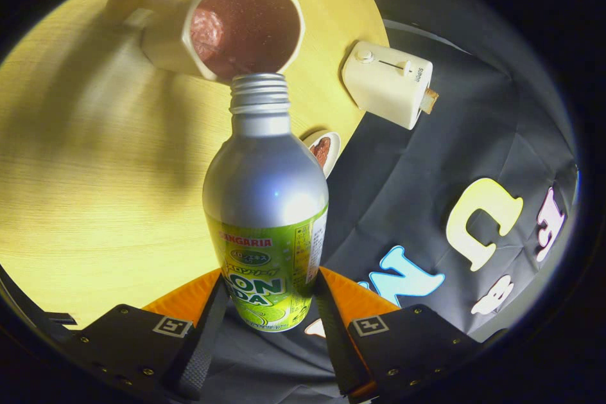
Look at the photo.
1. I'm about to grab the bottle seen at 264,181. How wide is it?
Somewhere near 2.2 inches.
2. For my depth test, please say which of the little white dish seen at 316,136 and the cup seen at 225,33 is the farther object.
Looks like the little white dish.
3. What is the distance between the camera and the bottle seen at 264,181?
Its depth is about 3.2 inches.
